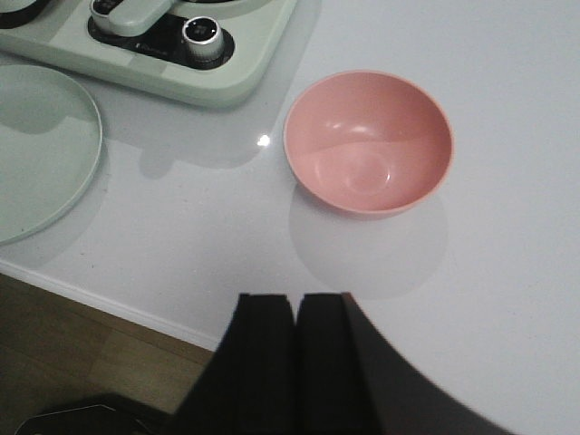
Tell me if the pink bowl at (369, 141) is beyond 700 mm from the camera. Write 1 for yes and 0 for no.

0

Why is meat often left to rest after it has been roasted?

Resting allows the juices to redistribute, so that the meat stays moist when it is carved.

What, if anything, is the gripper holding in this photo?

The gripper does not appear to be holding anything.

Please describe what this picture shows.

The picture shows a pink bowl on a glossy white table, with a pale green plate-like dish and part of a light green appliance or toy to the left, and a dark gripper at the bottom edge.

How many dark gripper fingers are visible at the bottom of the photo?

Two fingers.

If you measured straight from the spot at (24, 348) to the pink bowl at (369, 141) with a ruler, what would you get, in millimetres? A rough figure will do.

1074 mm

